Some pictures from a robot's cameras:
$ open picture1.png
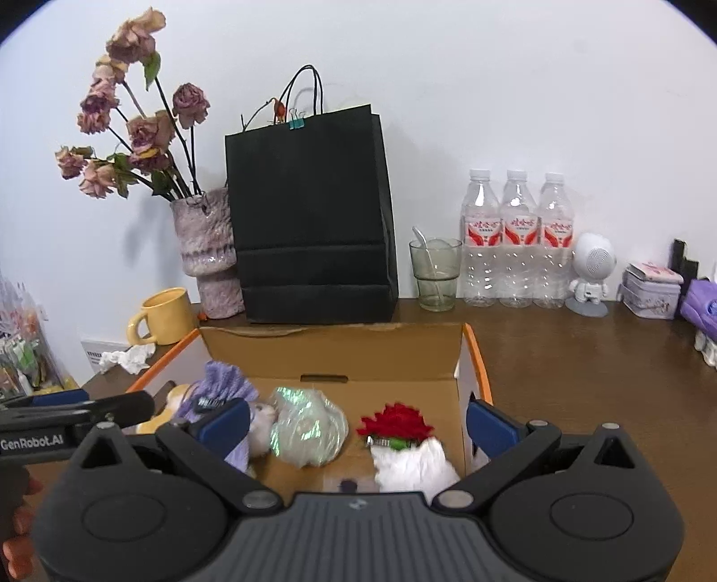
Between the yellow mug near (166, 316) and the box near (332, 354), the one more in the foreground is the box.
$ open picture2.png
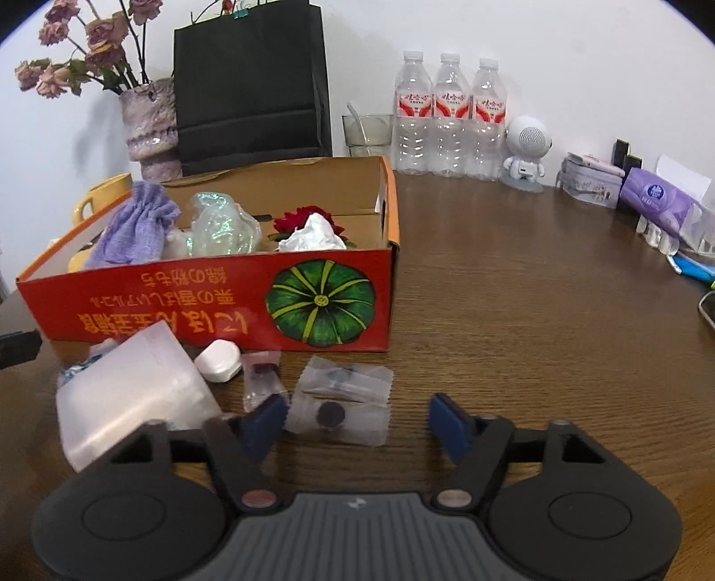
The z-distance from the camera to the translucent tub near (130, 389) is 13cm.
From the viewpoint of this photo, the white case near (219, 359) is 18cm away.
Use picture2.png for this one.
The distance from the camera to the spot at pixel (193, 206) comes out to 25cm.
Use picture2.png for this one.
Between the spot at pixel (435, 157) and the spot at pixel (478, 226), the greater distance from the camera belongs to the spot at pixel (435, 157).
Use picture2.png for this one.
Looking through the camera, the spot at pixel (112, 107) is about 50cm away.
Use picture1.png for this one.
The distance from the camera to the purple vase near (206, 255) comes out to 54cm.
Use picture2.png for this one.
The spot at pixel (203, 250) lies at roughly 24cm from the camera.
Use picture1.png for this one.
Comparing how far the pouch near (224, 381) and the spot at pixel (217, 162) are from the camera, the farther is the spot at pixel (217, 162).
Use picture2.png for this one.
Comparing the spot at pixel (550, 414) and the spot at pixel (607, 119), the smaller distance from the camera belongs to the spot at pixel (550, 414).
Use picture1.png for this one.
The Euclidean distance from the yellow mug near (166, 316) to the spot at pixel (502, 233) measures 58cm.
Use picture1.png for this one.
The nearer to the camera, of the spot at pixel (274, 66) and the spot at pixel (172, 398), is the spot at pixel (172, 398).
